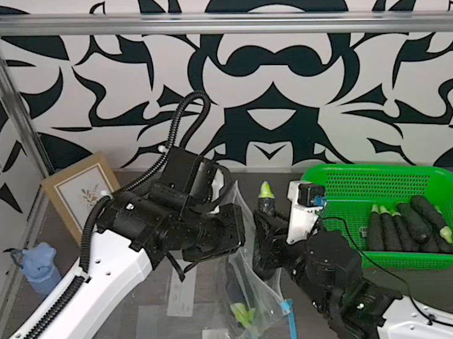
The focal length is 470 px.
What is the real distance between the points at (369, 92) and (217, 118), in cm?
36.4
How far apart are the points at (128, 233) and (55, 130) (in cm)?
79.2
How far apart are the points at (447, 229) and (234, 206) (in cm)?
60.5
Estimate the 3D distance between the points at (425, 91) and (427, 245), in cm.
36.0
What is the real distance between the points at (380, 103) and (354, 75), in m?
0.114
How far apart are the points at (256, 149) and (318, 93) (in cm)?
22.0
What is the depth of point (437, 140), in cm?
120.3
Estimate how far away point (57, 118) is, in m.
1.140
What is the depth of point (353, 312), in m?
0.619
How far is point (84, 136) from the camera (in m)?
1.170
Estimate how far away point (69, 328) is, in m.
0.445
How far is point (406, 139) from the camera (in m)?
1.205
